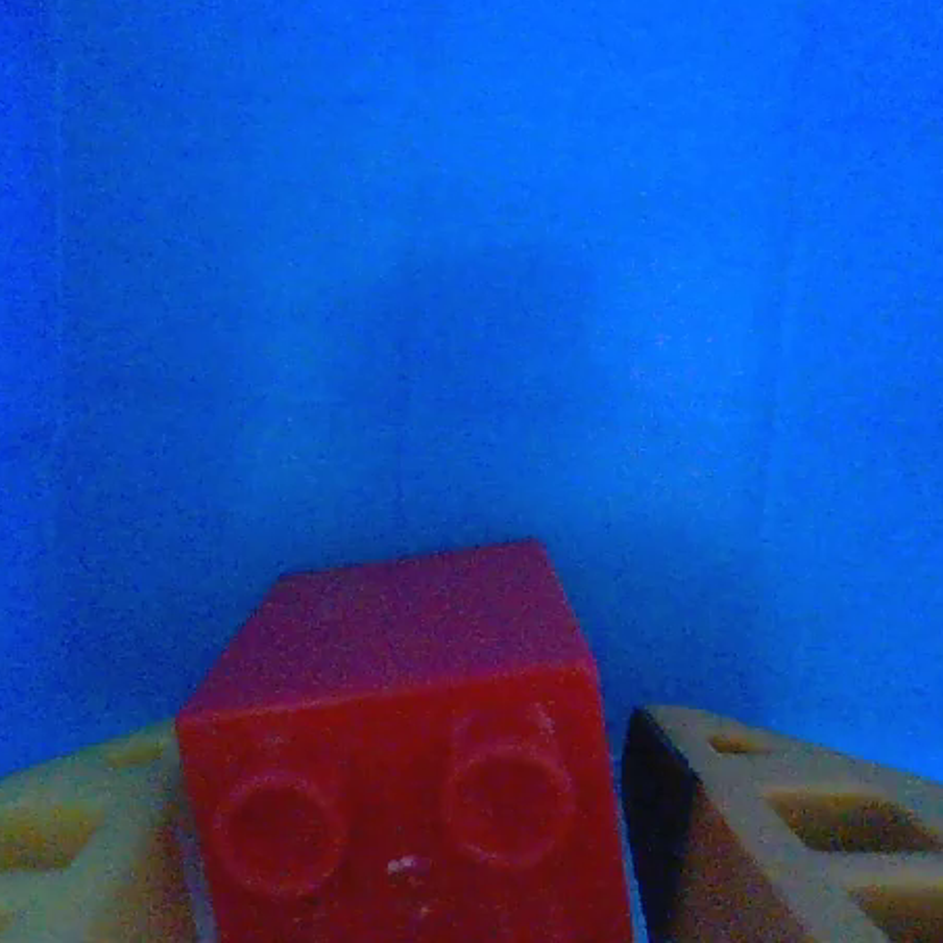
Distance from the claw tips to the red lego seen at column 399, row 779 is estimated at 3.2 centimetres.
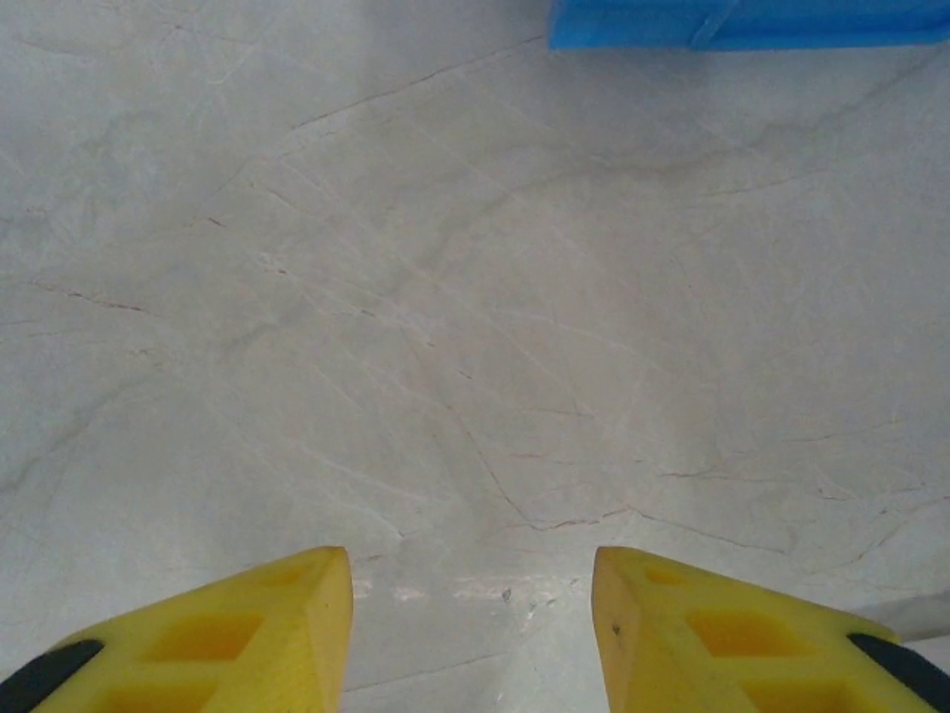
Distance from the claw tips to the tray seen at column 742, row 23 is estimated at 15.1 centimetres.
